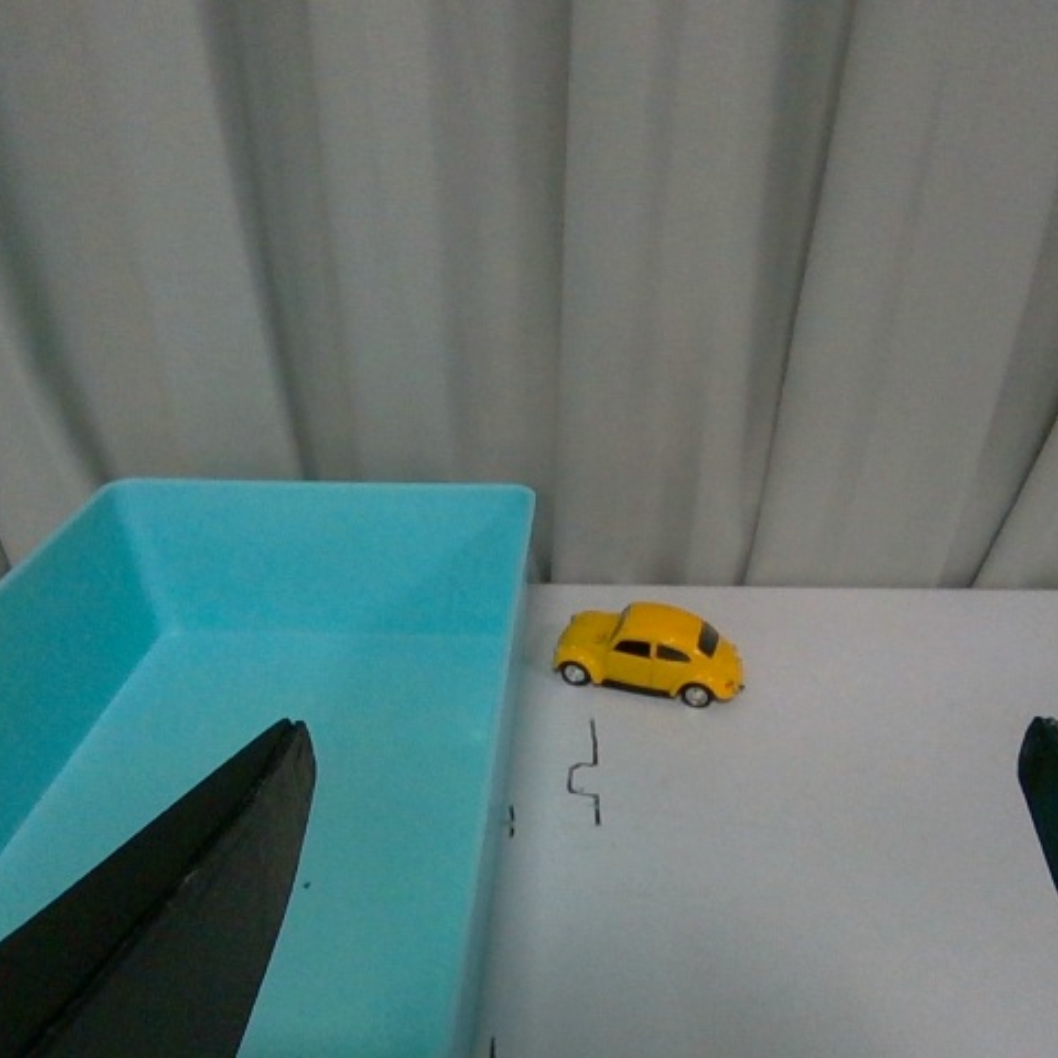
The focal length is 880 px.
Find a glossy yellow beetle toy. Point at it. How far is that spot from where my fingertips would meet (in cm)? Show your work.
Where the fingertips would meet: pixel (651, 727), depth ≈ 10.2 cm
Glossy yellow beetle toy: pixel (655, 649), depth ≈ 47.2 cm
Forward = object depth - fingertip depth = 47.2 - 10.2 = 37.0 cm
Right of the fingertips ≈ 3.5 cm
Down from the fingertips ≈ 3.6 cm
Total distance = sqrt(forward^2 + right^2 + down^2) = sqrt(37.0^2 + 3.5^2 + 3.6^2) = 37.3 cm
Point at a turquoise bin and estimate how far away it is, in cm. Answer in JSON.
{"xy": [190, 616], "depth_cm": 53.5}
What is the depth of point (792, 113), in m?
0.43
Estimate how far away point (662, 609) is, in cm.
49.3
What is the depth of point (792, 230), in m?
0.46
